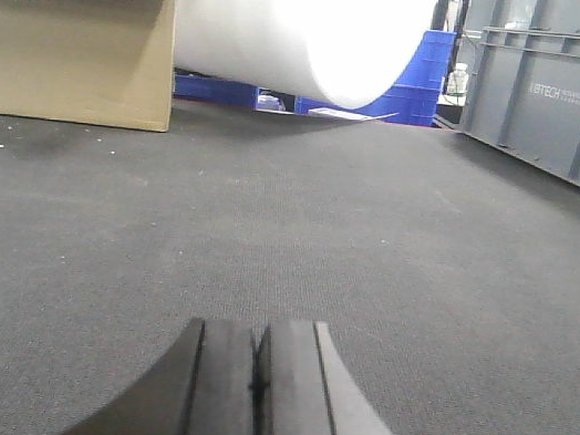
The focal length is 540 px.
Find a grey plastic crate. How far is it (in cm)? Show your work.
Position in the image: (540, 99)
Edges: (536, 164), (549, 32)
Apparent span = sqrt((549 - 536)^2 + (164 - 32)^2) = 133 px
Actual span ≈ 22.8 cm
Depth = focal length * actual span / apparent span = 540 * 22.8 / 133 = 92.6 cm
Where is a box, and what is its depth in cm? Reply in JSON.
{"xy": [90, 61], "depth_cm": 90.2}
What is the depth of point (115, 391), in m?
0.31
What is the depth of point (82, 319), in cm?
38.0
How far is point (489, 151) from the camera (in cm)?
107.5
